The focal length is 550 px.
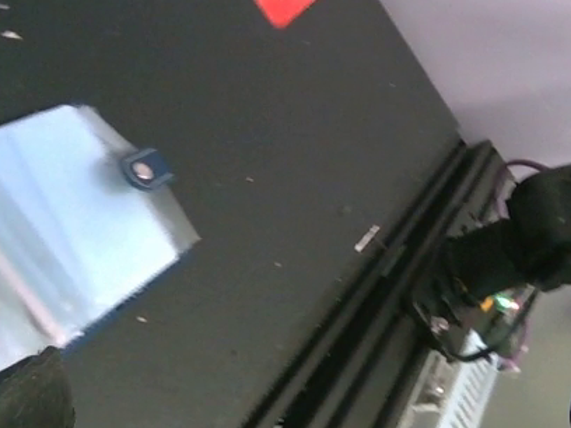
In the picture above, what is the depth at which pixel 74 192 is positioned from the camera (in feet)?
0.870

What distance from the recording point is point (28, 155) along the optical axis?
0.841ft

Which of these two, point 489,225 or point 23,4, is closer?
point 23,4

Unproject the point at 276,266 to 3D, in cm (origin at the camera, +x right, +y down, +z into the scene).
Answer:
(-0.5, 3.4, 35.6)

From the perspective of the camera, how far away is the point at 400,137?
56.0 cm

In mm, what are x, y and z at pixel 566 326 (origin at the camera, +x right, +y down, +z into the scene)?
(350, 141, 665)

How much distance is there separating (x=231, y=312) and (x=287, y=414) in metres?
0.067

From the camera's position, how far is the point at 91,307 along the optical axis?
0.249 meters

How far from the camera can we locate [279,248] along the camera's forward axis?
36.4cm

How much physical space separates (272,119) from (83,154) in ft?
0.564

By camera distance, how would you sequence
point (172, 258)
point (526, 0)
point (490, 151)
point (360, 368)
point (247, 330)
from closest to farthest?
point (172, 258)
point (247, 330)
point (360, 368)
point (526, 0)
point (490, 151)

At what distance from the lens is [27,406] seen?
8.5cm

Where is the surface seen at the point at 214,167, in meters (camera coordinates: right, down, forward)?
(-0.045, -0.030, 0.353)

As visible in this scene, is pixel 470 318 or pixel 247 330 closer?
pixel 247 330

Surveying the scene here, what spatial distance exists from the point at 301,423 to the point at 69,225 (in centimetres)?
17.0

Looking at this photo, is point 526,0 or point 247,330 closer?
point 247,330

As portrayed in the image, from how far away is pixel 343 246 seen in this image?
415 mm

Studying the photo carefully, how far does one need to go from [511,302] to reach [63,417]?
1.704 ft

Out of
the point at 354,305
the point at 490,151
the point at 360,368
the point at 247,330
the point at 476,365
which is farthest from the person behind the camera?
the point at 490,151

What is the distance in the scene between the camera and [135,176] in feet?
0.888

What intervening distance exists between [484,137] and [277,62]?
41.6 centimetres

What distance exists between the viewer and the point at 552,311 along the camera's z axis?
0.653m

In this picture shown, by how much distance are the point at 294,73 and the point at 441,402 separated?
0.289 m
